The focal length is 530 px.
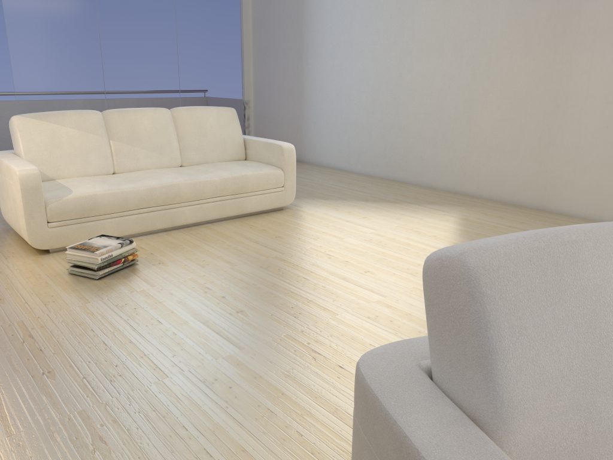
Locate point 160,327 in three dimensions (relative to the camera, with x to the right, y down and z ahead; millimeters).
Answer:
(-679, 451, 2463)

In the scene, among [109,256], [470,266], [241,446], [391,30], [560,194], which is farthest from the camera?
[391,30]

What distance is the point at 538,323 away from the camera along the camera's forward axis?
89 cm

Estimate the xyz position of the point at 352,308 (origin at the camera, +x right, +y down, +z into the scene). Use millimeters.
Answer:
(235, 395, 2686)

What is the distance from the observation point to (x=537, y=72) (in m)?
4.52

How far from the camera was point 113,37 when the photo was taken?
6.41 metres

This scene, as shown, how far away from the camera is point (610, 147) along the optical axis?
4.18 m

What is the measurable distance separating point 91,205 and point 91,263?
0.66 m

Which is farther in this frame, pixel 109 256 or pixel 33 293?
pixel 109 256

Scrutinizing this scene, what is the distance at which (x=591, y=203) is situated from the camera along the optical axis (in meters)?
4.37

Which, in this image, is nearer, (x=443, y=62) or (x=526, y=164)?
(x=526, y=164)

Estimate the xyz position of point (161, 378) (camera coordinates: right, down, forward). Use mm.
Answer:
(-558, 572, 2051)

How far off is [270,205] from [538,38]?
2659 millimetres

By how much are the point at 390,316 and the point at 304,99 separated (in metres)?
4.84

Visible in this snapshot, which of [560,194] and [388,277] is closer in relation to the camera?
[388,277]

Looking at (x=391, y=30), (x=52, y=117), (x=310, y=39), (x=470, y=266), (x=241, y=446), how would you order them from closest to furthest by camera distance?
1. (x=470, y=266)
2. (x=241, y=446)
3. (x=52, y=117)
4. (x=391, y=30)
5. (x=310, y=39)

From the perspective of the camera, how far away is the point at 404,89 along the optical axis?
18.5 feet

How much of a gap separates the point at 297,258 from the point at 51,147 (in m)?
1.99

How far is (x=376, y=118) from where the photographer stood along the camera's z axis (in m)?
6.01

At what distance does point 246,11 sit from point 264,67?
82cm

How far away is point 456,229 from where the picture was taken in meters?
4.09

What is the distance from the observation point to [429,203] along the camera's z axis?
4892 mm

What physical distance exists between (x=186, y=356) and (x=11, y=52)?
5096 millimetres
